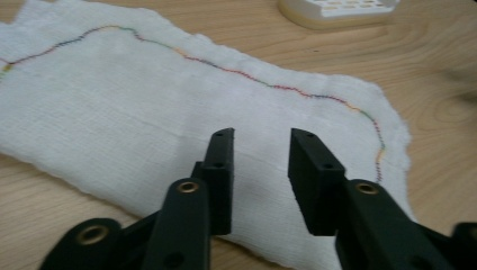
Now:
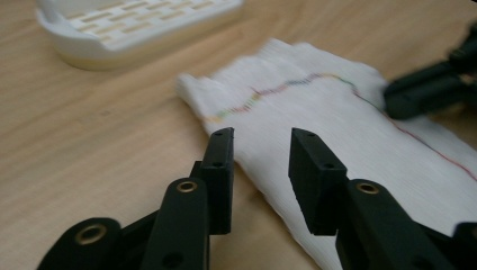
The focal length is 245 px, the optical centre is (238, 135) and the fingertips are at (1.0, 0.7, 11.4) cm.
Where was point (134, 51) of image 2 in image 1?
[331, 21]
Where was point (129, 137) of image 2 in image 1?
[331, 67]
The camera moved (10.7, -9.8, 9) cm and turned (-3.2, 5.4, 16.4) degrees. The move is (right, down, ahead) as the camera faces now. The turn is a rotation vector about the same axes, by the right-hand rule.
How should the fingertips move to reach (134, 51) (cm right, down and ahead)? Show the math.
In image 1: (331, 21)
Lens distortion: small
Without the rotation = (331, 21) rotated by (3.2, -5.4, -16.4) degrees = (270, -12)
Shift in x = 270 − 134 = 136 px
Pixels from centre = 270 − 238 = 32 px
Depth = (focal length × move right − pixels from centre × move ahead) ÷ shift = (245 × 10.7 − 32 × 9) ÷ 136 = (2621.5 − 288) ÷ 136 = 2333.5 ÷ 136 = 17.2 cm
Right of the camera = (x − centre x) × depth ÷ focal length = (134 − 238) × 17.2 ÷ 245 = -7.3 cm
Down from the camera = (y − centre y) × depth ÷ focal length = (51 − 135) × 17.2 ÷ 245 = -5.9 cm
From the fingertips = (right, down, depth) − fingertips = (-7.3, -5.9, 17.2) − (1.0, 0.7, 11.4) = (-8.3, -6.6, 5.8) cm
Is that point where the fingertips would close? no
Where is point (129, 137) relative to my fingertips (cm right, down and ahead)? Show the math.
In image 1: (331, 67)
Lens distortion: small
Without the rotation = (331, 67) rotated by (3.2, -5.4, -16.4) degrees = (283, 34)
Shift in x = 283 − 129 = 154 px
Pixels from centre = 283 − 238 = 45 px
Depth = (focal length × move right − pixels from centre × move ahead) ÷ shift = (245 × 10.7 − 45 × 9) ÷ 154 = (2621.5 − 405) ÷ 154 = 2216.5 ÷ 154 = 14.4 cm
Right of the camera = (x − centre x) × depth ÷ focal length = (129 − 238) × 14.4 ÷ 245 = -6.4 cm
Down from the camera = (y − centre y) × depth ÷ focal length = (137 − 135) × 14.4 ÷ 245 = 0.1 cm
From the fingertips = (right, down, depth) − fingertips = (-6.4, 0.1, 14.4) − (1.0, 0.7, 11.4) = (-7.4, -0.6, 3.0) cm
Is that point where the fingertips would close? no
